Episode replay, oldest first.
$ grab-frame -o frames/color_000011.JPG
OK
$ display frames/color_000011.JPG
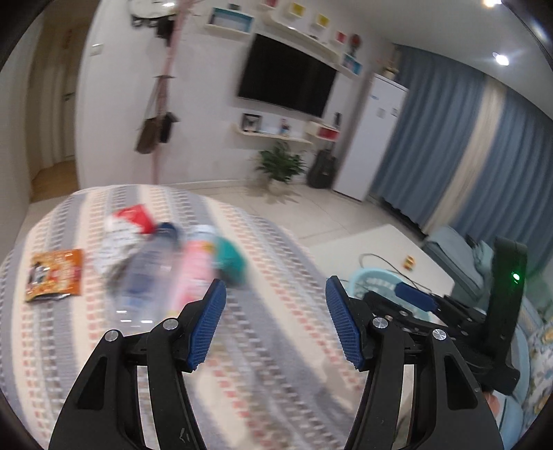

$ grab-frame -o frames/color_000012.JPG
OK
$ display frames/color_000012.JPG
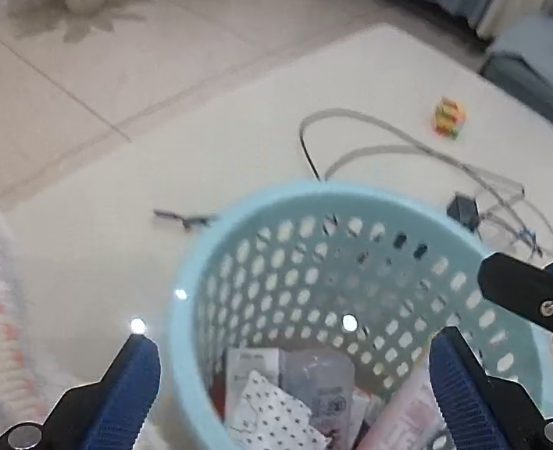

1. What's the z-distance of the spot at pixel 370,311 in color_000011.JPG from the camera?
8 centimeters
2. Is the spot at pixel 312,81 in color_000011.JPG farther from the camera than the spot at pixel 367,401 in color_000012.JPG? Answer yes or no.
yes
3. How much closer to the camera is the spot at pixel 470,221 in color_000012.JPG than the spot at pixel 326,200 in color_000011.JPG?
175 centimeters
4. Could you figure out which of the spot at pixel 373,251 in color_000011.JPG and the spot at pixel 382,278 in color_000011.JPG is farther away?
the spot at pixel 373,251 in color_000011.JPG
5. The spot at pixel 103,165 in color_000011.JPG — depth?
124 centimeters
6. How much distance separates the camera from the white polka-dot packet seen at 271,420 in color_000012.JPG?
32 centimeters
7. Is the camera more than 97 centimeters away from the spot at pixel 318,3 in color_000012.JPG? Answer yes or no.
yes
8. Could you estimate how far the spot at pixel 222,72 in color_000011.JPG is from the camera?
135 centimeters
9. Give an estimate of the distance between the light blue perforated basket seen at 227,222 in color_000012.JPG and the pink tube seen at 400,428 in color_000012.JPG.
20 centimeters
